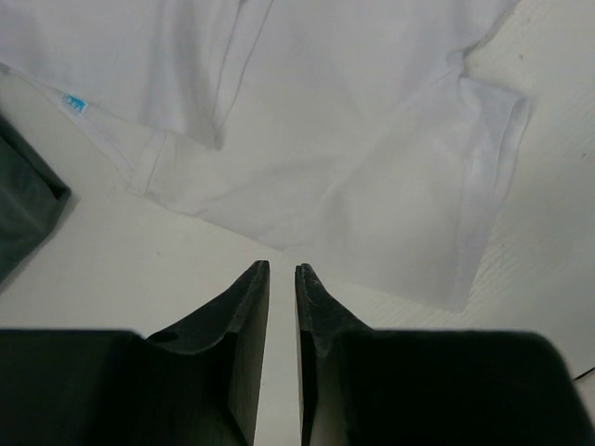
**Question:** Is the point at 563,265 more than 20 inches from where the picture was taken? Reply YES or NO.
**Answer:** NO

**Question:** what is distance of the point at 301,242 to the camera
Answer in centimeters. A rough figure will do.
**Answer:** 29 centimeters

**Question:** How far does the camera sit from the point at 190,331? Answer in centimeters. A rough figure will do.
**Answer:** 8 centimeters

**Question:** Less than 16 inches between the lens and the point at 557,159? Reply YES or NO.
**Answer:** YES

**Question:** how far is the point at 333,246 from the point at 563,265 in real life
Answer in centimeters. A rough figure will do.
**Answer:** 16 centimeters

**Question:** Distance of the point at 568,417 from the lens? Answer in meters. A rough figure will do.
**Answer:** 0.03 meters

